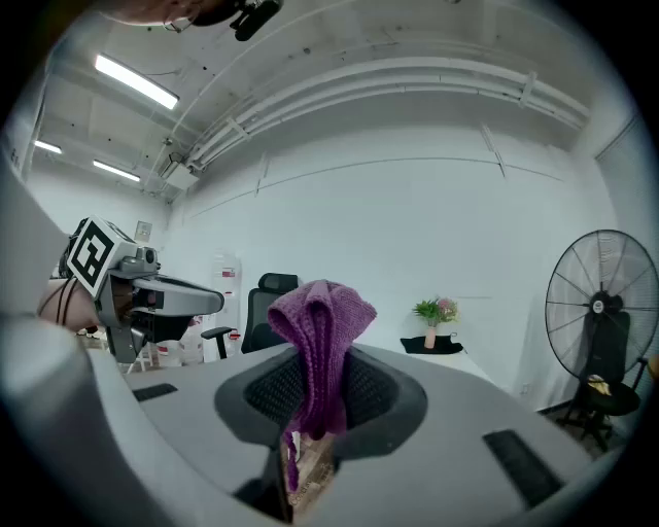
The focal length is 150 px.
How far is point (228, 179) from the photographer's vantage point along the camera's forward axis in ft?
6.86

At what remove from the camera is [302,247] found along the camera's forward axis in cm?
136.8

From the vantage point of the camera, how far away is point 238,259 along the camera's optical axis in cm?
167.1

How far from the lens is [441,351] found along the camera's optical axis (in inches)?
27.66

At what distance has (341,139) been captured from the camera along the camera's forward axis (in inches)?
55.17

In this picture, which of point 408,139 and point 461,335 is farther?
point 408,139

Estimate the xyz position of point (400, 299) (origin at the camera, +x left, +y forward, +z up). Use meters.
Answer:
(-0.499, 1.009, -0.239)

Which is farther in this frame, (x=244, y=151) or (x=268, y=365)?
(x=244, y=151)

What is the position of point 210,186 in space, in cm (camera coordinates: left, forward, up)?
(219.4, 232.3, 145.8)

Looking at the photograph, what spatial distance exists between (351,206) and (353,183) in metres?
0.23

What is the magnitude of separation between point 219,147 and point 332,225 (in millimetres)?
2076

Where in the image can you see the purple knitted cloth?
(320, 324)

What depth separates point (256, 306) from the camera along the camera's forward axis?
4.013 feet

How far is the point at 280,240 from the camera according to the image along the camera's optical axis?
1474mm

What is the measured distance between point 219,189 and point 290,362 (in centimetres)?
302.3

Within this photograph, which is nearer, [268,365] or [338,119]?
[268,365]

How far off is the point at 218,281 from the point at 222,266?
172 millimetres

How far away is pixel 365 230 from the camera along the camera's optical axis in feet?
3.86
